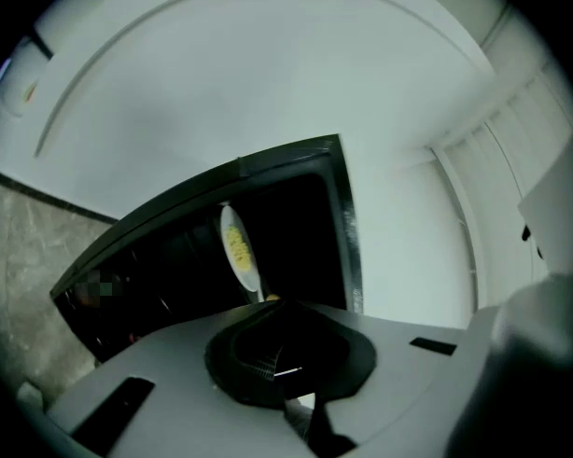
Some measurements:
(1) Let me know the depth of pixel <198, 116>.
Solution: about 35.9 centimetres
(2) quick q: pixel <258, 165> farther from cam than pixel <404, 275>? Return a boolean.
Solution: false
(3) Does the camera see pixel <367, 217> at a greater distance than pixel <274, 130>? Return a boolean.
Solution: true
